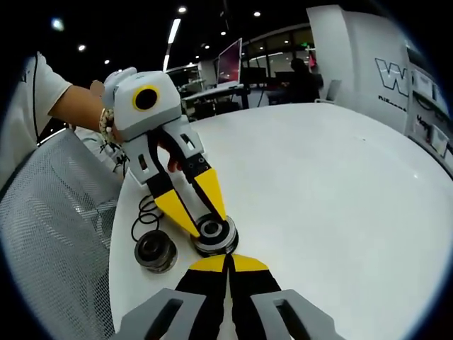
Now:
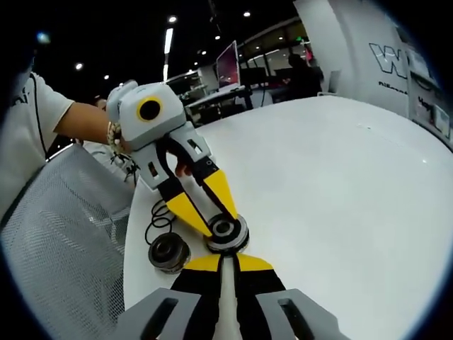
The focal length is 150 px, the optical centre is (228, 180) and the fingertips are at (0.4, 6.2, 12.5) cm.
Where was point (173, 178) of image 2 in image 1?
[163, 174]
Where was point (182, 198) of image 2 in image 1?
[172, 195]
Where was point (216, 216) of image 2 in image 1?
[204, 216]
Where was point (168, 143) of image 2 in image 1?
[160, 136]
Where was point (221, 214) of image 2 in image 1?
[210, 215]
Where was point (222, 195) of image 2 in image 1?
[212, 194]
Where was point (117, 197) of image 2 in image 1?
[105, 189]
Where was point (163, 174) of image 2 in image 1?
[153, 168]
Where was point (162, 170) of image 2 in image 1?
[152, 164]
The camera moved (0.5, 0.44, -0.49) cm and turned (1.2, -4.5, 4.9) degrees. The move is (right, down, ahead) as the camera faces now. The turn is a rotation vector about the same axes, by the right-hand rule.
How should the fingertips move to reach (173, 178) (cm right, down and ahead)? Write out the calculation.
Same point in image 1: (163, 174)
Lens distortion: small
Corrected for the turn = (163, 174) rotated by (-1.2, 4.5, -4.9) degrees = (176, 182)
Shift in y = 182 - 178 = 4 px, too small to triangulate
Estimated depth: about 14.3 cm
Right of the camera: about -5.5 cm
Down from the camera: about -0.2 cm
Offset = (right, down, depth) - fingertips = (-5.5, -0.2, 14.3) - (0.4, 6.2, 12.5) = (-5.9, -6.4, 1.8) cm
Between the fingers? no
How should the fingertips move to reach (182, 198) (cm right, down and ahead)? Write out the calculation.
Same point in image 1: (172, 195)
Lens distortion: small
Corrected for the turn = (172, 195) rotated by (-1.2, 4.5, -4.9) degrees = (186, 202)
Shift in x = 186 - 182 = 4 px, too small to triangulate
Estimated depth: about 13.9 cm
Right of the camera = (x - centre x) * depth / focal length = (182 - 228) * 13.9 / 150 = -4.3 cm
Down from the camera = (y - centre y) * depth / focal length = (198 - 180) * 13.9 / 150 = 1.7 cm
Offset = (right, down, depth) - fingertips = (-4.3, 1.7, 13.9) - (0.4, 6.2, 12.5) = (-4.7, -4.5, 1.4) cm
Between the fingers? no
